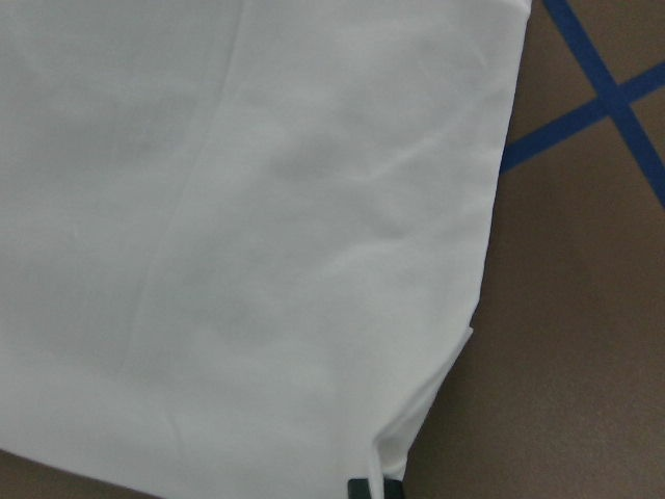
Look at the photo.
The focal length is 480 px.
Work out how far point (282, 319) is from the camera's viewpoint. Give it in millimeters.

214

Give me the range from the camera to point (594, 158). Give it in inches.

8.6

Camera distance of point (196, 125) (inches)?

8.7

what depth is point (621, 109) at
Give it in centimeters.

21.8

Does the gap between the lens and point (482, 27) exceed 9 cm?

Yes.

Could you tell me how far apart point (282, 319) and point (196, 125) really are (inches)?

3.8

